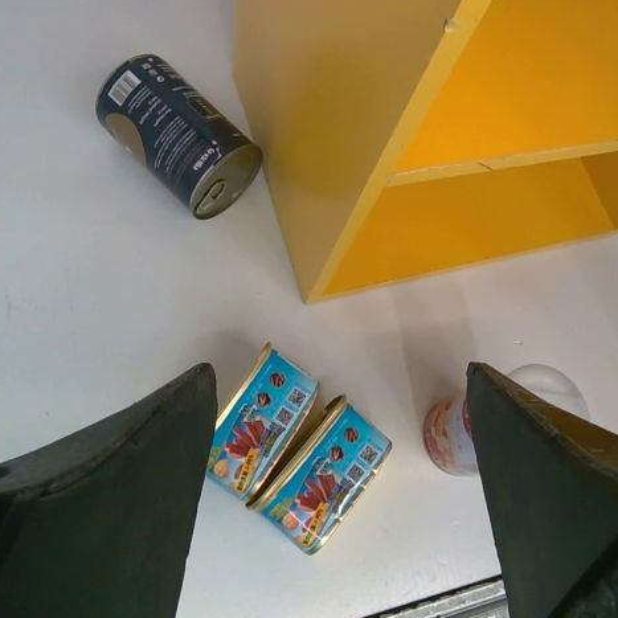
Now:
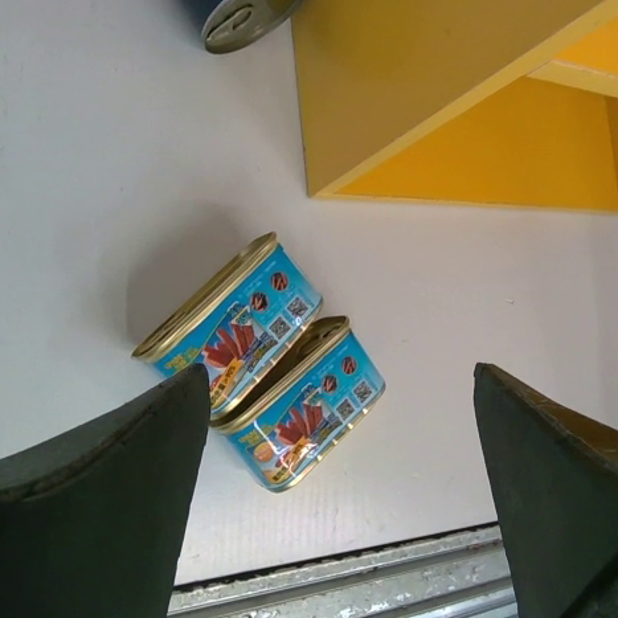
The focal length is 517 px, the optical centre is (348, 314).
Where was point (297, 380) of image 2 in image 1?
[307, 456]
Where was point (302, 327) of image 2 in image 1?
[304, 412]
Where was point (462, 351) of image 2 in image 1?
hidden
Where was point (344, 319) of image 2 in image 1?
[341, 397]
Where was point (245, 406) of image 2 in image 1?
[267, 485]
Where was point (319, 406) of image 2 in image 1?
[331, 474]
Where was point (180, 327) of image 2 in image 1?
hidden
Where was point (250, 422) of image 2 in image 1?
[273, 498]
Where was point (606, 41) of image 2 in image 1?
[447, 140]
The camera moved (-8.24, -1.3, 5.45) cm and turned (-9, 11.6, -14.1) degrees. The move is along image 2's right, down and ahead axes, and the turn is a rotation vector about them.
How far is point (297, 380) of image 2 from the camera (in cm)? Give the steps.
In image 1: (307, 456)
Lens distortion: small
With the camera's turn undone = (307, 456) rotated by (9, -11.6, 14.1) degrees = (178, 349)
Shift in x = 178 - 297 = -119 px
Pixels from centre = 178 - 348 = -170 px
Depth = (focal length * move right - pixels from centre * move ahead) / shift = (517 * (-8.24) - (-170) * 5.45) / (-119) = (-4260.08 - (-926.5)) / (-119) = -3333.58 / (-119) = 28.0 cm
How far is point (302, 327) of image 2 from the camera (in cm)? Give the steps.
In image 1: (304, 412)
Lens distortion: small
With the camera's turn undone = (304, 412) rotated by (9, -11.6, 14.1) degrees = (184, 305)
Shift in x = 184 - 302 = -118 px
Pixels from centre = 184 - 348 = -164 px
Depth = (focal length * move right - pixels from centre * move ahead) / shift = (517 * (-8.24) - (-164) * 5.45) / (-118) = (-4260.08 - (-893.8)) / (-118) = -3366.28 / (-118) = 28.5 cm
